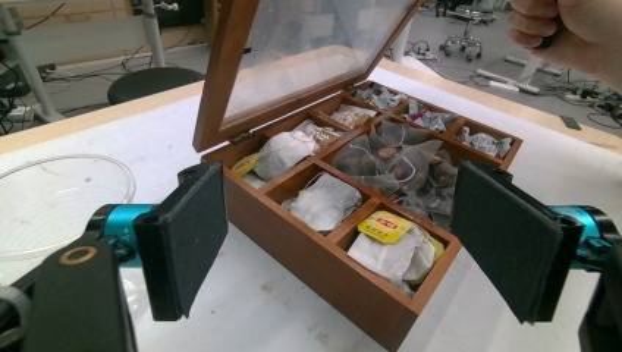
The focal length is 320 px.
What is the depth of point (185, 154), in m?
0.34
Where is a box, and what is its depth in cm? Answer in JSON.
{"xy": [314, 43], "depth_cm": 26.1}
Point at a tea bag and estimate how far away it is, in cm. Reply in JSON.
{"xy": [327, 201], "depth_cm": 22.7}
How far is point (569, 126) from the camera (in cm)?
53.4
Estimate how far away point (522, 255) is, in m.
0.07
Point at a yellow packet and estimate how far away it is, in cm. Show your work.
Pixel: (385, 226)
Endpoints: (368, 218), (402, 234)
Size in the image = √((402 − 368)² + (234 − 218)²) = 38 px
Physical size ≈ 2.6 cm
Depth = focal length × physical size ÷ size in the image = 320 × 2.6 ÷ 38 = 21.9 cm
